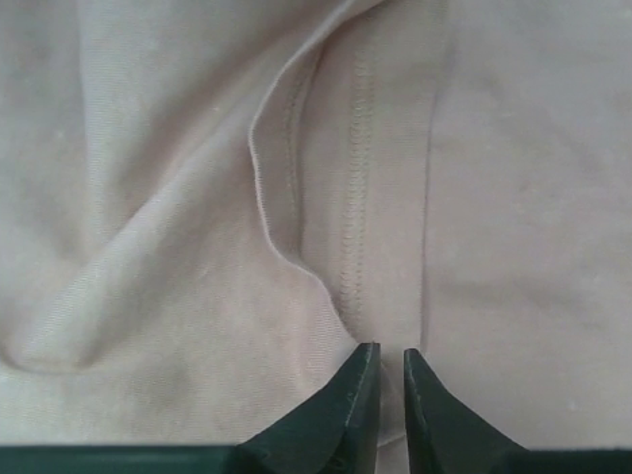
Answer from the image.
Q: How far is it, along the gripper's heading, from the fingertips to the cloth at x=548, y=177, in metres? Return JSON.
A: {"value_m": 0.059}
Q: Is the target, the cloth, left or right of where the fingers are? Return JSON.
A: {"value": "right"}
